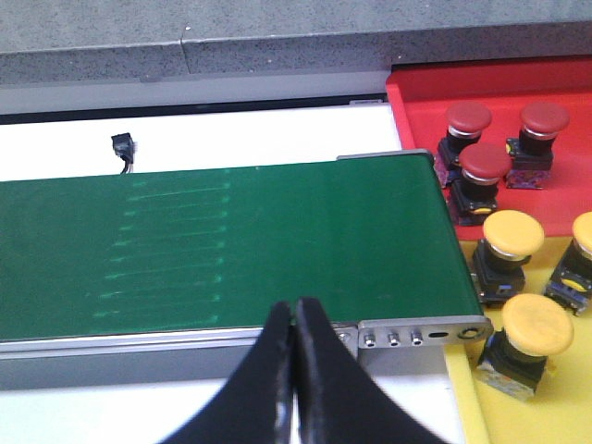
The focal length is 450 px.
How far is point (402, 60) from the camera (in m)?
0.49
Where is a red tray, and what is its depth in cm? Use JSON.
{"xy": [422, 90], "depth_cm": 52.3}
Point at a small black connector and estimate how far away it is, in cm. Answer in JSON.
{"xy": [124, 150], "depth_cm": 49.8}
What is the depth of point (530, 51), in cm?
47.9
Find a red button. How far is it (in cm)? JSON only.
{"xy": [467, 116], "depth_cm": 39.3}
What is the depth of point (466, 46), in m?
0.48
